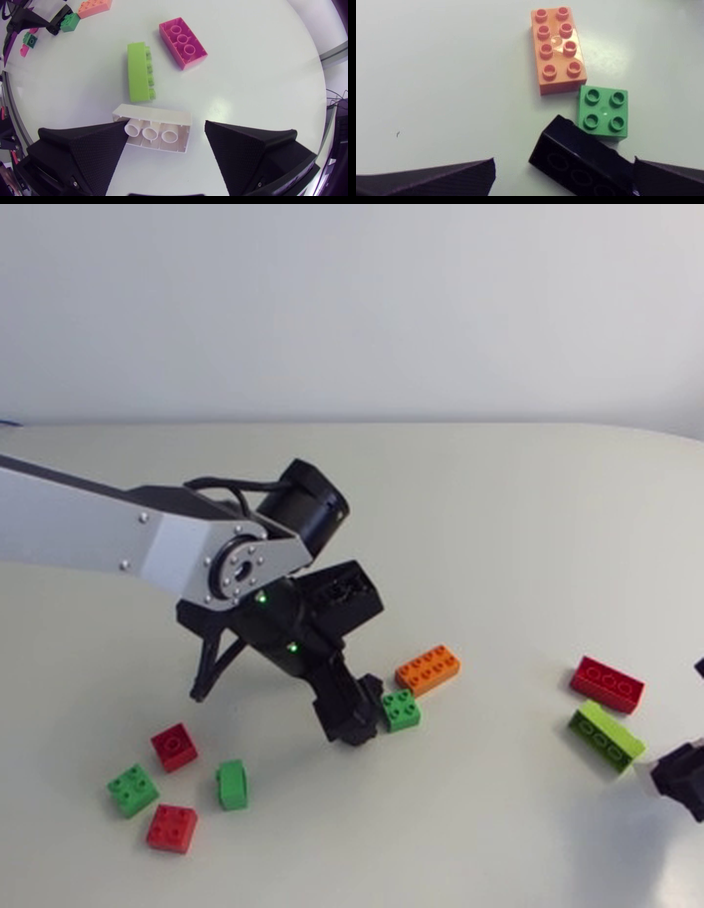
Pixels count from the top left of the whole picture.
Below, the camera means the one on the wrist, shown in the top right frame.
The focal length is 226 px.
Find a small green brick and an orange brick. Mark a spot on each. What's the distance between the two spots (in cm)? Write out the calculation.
Small green brick: at (604, 109), depth ≈ 13.8 cm
Orange brick: at (558, 49), depth ≈ 15.2 cm
Difference across the image ≈ 5.0 cm
Depth difference = 15.2 - 13.8 = 1.4 cm
Distance = √(difference across the image² + depth difference²) = √(5.0² + 1.4²) = 5.2 cm
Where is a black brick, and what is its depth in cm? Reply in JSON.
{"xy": [583, 178], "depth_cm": 12.0}
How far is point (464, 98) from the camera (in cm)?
15.7
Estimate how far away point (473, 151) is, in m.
0.145
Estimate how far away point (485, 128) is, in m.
0.151
